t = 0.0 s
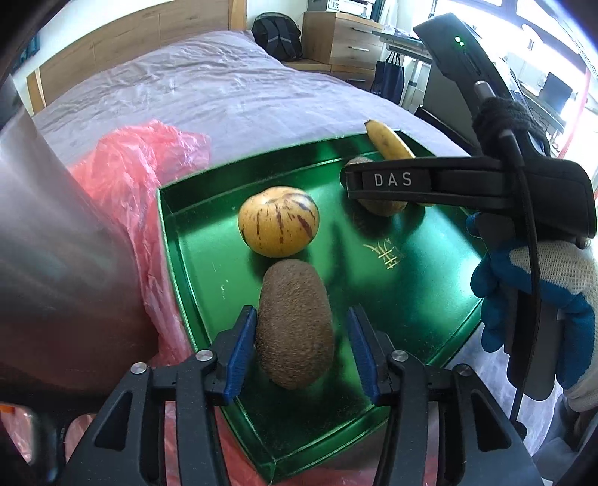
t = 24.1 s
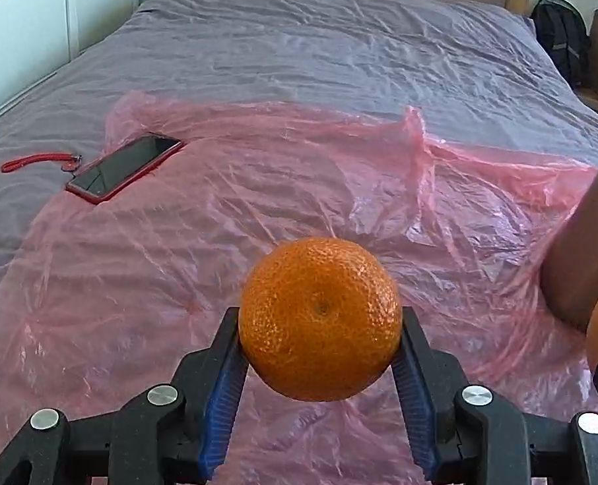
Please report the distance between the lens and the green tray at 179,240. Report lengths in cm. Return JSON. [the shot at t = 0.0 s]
{"result_cm": 16.8}
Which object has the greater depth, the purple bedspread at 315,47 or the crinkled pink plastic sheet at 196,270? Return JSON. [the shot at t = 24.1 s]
{"result": "purple bedspread"}
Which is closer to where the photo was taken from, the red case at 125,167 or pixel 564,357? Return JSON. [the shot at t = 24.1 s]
{"result": "pixel 564,357"}
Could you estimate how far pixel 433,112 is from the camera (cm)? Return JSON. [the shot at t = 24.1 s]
{"result_cm": 64.9}
